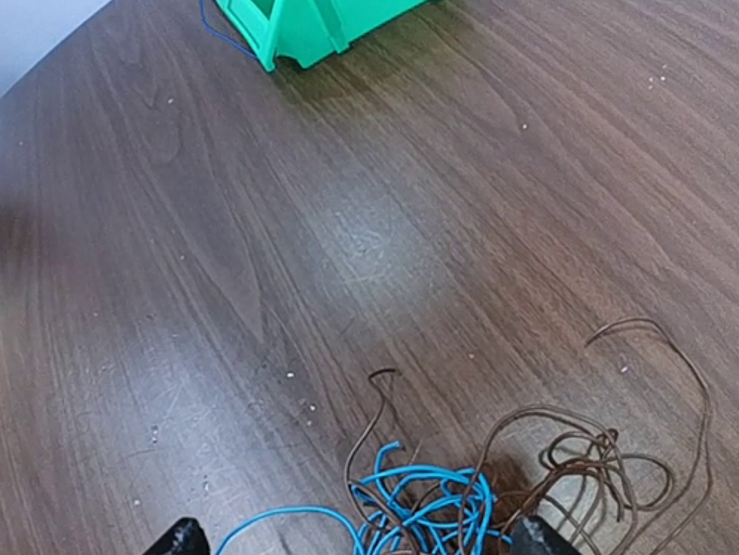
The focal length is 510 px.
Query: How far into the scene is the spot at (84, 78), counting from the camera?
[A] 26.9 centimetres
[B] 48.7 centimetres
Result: B
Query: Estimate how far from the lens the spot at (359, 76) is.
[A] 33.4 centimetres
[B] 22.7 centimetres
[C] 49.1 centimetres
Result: A
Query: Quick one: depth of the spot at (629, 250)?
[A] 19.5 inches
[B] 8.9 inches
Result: B
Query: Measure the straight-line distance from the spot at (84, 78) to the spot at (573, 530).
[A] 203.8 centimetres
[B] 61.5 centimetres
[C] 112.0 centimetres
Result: B
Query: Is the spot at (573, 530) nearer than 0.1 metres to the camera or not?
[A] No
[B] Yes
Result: A
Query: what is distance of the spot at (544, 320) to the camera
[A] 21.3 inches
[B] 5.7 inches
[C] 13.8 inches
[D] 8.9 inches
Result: D
